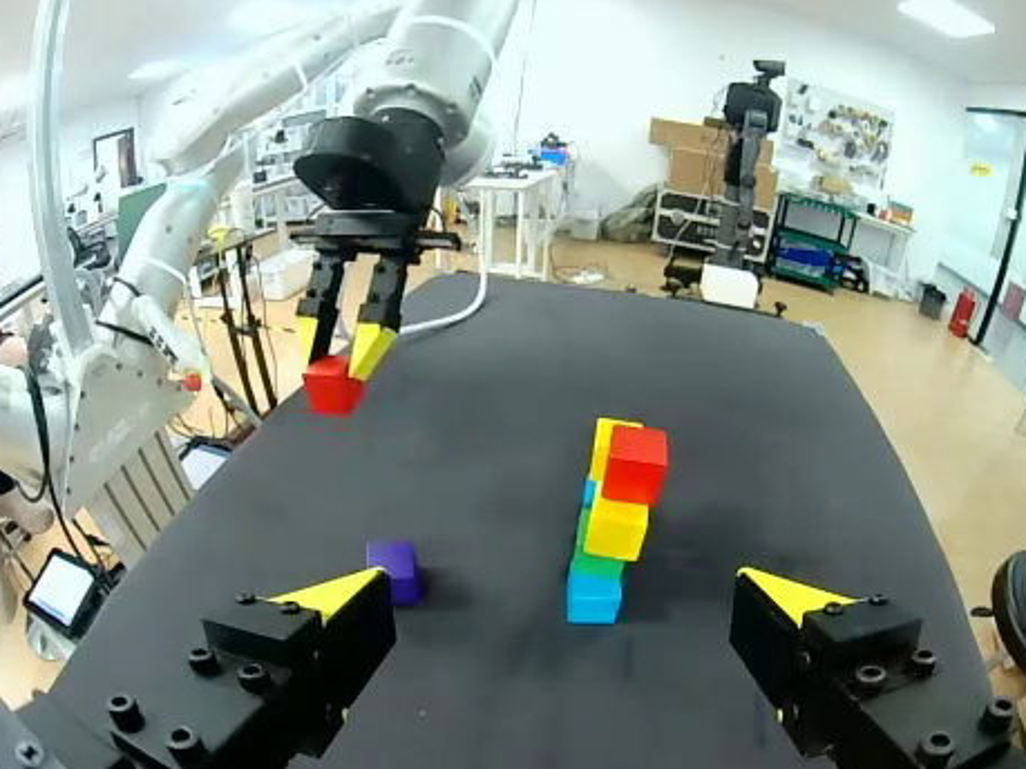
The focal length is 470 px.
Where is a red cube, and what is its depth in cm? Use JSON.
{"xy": [638, 461], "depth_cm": 23.5}
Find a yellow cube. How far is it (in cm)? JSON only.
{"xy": [618, 528], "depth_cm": 24.4}
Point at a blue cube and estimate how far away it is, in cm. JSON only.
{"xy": [593, 595], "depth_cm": 26.7}
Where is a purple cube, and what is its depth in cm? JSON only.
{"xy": [383, 555], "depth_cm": 27.1}
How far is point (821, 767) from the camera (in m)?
0.191
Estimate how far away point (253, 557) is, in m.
0.280
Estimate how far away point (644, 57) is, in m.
3.307
